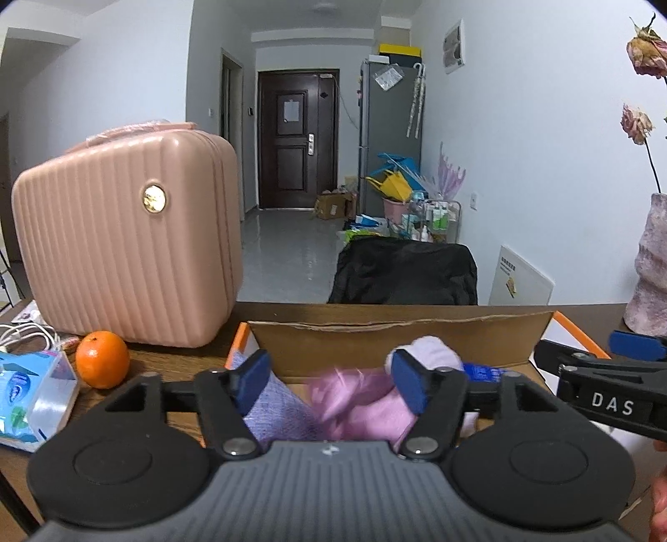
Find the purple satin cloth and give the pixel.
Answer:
(354,400)

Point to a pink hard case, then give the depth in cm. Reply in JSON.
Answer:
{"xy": [125, 250], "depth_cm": 26.0}

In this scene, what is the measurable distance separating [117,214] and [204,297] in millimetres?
123

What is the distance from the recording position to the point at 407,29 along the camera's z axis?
99.60 inches

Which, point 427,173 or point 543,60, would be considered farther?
point 427,173

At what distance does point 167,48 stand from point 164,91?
1.301 ft

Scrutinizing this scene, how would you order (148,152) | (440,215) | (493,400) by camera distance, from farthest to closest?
(440,215), (148,152), (493,400)

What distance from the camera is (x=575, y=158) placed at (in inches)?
28.69

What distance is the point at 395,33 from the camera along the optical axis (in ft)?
8.507

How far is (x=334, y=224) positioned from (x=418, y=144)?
1571mm

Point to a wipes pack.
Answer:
(29, 400)

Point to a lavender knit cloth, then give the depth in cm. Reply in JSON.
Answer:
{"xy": [275, 413], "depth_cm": 16.3}

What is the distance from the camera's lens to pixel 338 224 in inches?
150.67

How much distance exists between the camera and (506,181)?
4.005 ft

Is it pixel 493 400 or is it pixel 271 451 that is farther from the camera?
pixel 493 400

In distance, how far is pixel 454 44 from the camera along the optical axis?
4.883 ft

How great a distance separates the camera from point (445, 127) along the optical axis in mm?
1935

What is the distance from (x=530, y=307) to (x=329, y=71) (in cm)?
442.7

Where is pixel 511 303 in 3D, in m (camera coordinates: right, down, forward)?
(0.757, 0.103, 1.159)

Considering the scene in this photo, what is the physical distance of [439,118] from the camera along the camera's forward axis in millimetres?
2044

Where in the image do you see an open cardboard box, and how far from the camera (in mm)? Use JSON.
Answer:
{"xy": [396, 334], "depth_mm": 274}

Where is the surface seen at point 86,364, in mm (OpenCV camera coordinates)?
(-241, 84, 228)
